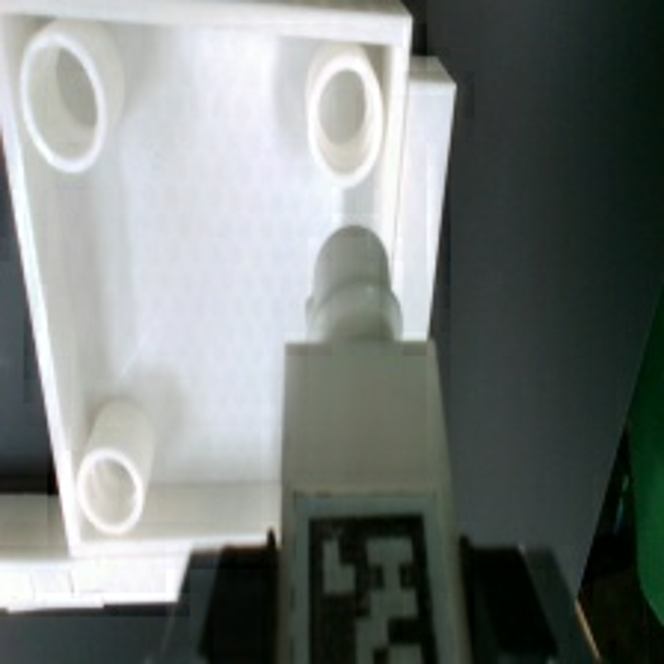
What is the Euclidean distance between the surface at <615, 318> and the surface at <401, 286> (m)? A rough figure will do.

around 0.14 m

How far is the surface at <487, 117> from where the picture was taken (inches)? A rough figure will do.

around 10 in

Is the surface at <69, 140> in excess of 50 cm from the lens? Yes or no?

no

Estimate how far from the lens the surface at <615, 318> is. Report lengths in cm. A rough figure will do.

around 28 cm

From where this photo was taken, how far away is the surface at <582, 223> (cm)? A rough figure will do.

around 27 cm

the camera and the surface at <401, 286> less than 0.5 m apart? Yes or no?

yes

